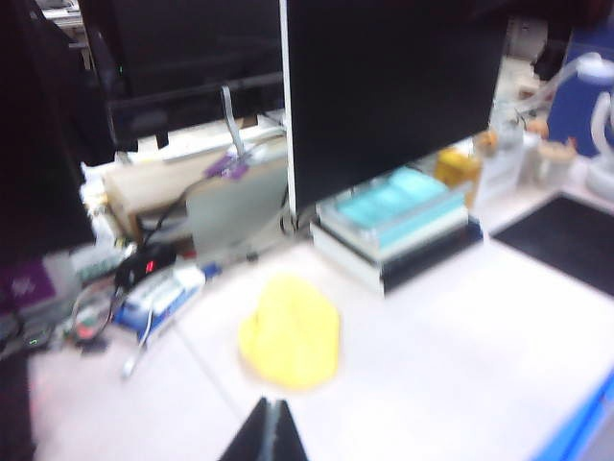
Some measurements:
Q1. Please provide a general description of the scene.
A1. The photo shows a blurry, brightly lit workspace with dark monitors along the back. A crumpled yellow item lies in the open area, with a stack of book-like objects behind it and cables and small items cluttered to the left. A dark flat item and several containers are visible towards the right.

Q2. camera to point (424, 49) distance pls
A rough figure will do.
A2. 71cm.

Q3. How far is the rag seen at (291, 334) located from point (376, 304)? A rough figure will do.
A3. 19cm.

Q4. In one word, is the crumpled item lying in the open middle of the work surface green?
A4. Yellow.

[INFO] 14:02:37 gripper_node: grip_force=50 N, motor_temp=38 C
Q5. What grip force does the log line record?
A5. 50 N.

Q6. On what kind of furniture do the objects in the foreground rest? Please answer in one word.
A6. Desk.

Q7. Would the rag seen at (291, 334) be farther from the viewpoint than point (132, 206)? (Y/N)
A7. N.

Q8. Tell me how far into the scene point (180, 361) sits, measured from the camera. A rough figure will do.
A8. 67cm.

